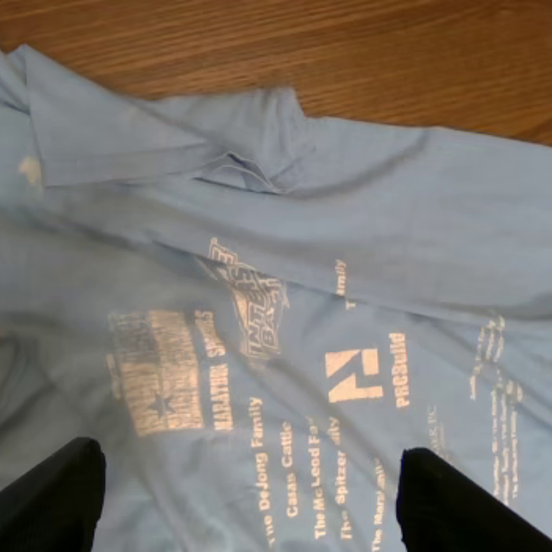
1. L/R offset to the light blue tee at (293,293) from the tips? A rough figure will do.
About 3 cm right, I think.
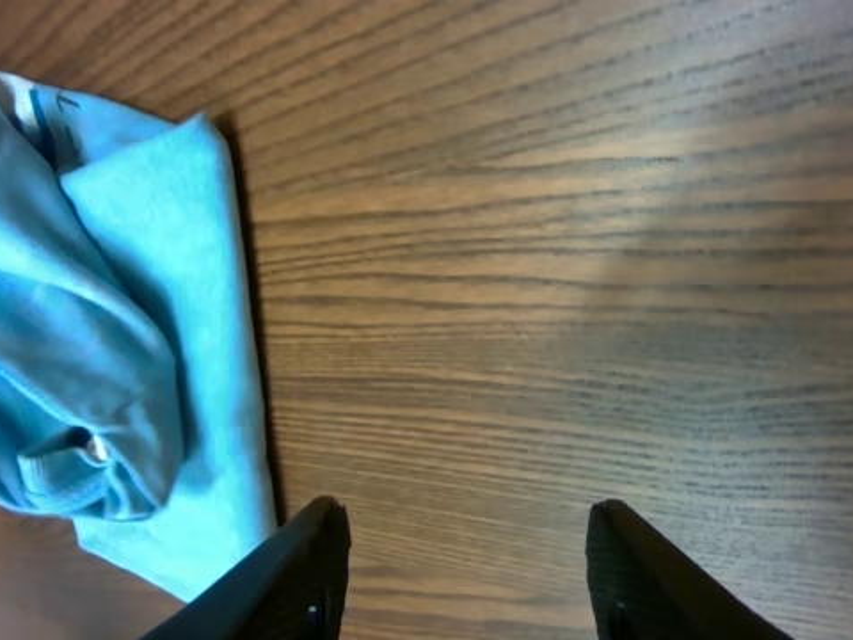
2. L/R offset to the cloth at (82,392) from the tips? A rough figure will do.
About 15 cm left, I think.
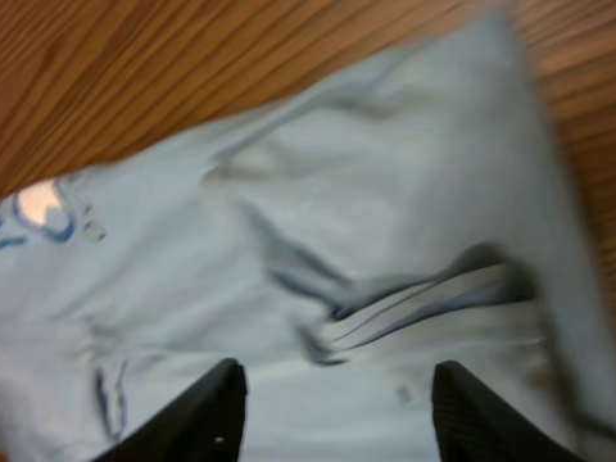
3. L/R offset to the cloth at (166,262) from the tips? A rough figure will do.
About 11 cm left, I think.
